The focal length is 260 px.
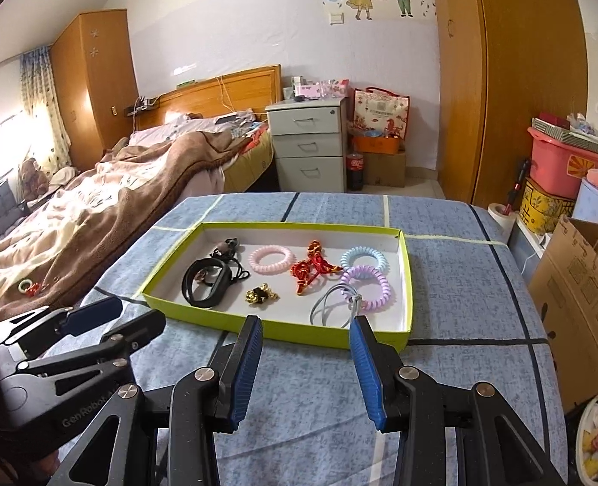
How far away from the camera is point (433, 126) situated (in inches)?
58.43

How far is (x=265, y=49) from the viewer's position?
148.2cm

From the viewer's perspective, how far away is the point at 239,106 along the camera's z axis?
1660mm

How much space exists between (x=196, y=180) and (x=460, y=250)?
2.695 feet

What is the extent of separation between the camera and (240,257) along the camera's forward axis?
13.46 inches

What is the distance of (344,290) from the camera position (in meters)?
0.26

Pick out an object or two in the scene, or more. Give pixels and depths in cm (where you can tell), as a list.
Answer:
- gold bell charm (261,294): 26.7 cm
- red knot charm (310,270): 30.1 cm
- lime-green tray (272,328): 21.8 cm
- pink coil ring (273,260)

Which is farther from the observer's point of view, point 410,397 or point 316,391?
point 316,391

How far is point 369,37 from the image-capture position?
1.27m

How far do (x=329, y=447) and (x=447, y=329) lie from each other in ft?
0.50

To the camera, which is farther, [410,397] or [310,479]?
[310,479]

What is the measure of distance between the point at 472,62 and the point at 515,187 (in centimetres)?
54.4

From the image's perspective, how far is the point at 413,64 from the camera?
1.29m

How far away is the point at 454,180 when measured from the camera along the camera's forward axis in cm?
116.6

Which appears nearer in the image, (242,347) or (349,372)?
(242,347)

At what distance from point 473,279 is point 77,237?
90.1 centimetres

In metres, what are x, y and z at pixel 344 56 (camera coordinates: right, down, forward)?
(0.289, -1.222, 1.397)

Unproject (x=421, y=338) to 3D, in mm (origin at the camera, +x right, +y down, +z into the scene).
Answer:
(112, 86, 212)
